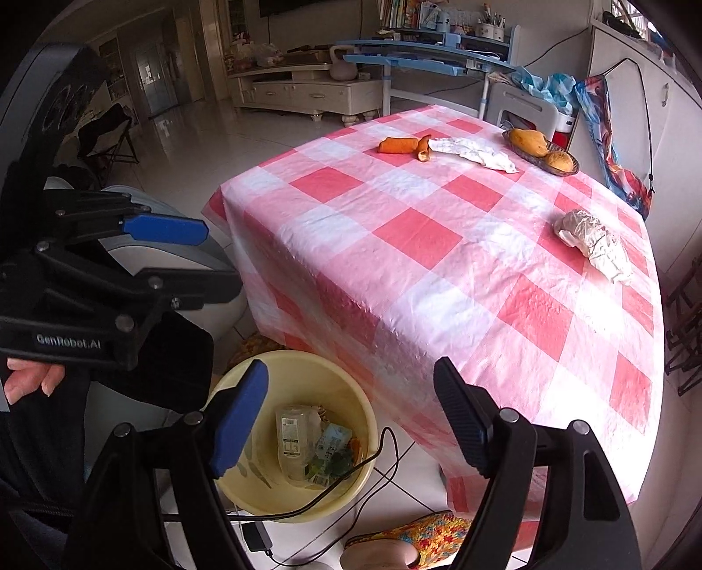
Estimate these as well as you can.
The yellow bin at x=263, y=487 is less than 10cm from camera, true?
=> no
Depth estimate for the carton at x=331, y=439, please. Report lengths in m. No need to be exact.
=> It's 0.44m away.
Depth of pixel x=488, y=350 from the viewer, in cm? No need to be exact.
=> It's roughly 14cm from the lens.
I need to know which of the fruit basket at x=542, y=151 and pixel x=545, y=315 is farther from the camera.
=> My answer is the fruit basket at x=542, y=151.
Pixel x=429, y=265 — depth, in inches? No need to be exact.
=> The camera is 7in from pixel x=429, y=265.
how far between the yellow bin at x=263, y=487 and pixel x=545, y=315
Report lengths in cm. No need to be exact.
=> Roughly 41cm.
